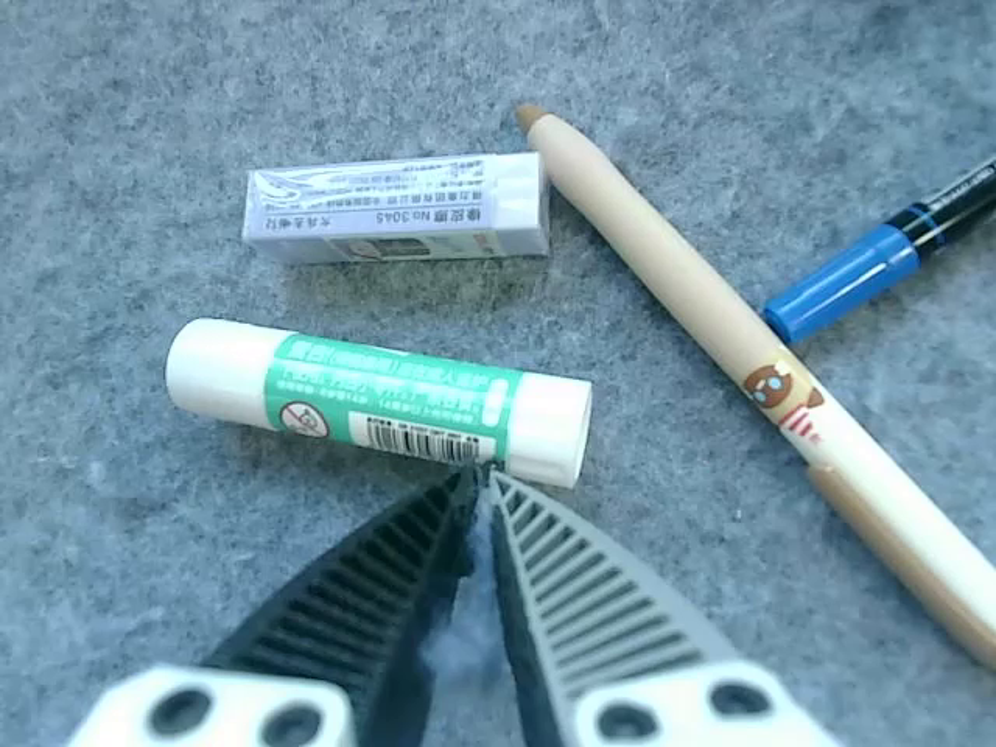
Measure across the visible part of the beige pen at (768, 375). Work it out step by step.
Actual size ≈ 1.1 cm
Opposite edges: (746, 396), (792, 354)
Size in pixels = √((792 - 746)² + (396 - 354)²) = 62 px
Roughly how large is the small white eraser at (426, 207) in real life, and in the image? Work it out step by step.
Actual size ≈ 6.1 cm
Opposite edges: (245, 215), (547, 203)
Size in pixels = √((547 - 245)² + (215 - 203)²) = 302 px
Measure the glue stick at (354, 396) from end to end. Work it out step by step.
Actual size ≈ 8.4 cm
Opposite edges: (167, 365), (586, 436)
Size in pixels = √((586 - 167)² + (436 - 365)²) = 425 px
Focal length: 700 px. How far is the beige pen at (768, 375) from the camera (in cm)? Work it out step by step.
Depth = focal length · actual size / size in pixels = 700 · 1.1 / 62 = 12.4 cm
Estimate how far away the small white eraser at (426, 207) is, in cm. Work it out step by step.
Depth = focal length · actual size / size in pixels = 700 · 6.1 / 302 = 14.1 cm
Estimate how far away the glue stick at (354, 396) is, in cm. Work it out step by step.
Depth = focal length · actual size / size in pixels = 700 · 8.4 / 425 = 13.8 cm
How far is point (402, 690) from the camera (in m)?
0.089
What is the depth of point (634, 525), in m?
0.135
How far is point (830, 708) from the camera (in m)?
0.125
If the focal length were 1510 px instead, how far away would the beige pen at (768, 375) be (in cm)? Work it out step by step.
Depth = focal length · actual size / size in pixels = 1510 · 1.1 / 62 = 26.8 cm
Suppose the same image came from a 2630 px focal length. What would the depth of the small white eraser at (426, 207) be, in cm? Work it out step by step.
Depth = focal length · actual size / size in pixels = 2630 · 6.1 / 302 = 53.1 cm
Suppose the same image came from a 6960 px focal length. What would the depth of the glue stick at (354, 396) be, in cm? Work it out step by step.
Depth = focal length · actual size / size in pixels = 6960 · 8.4 / 425 = 137.6 cm
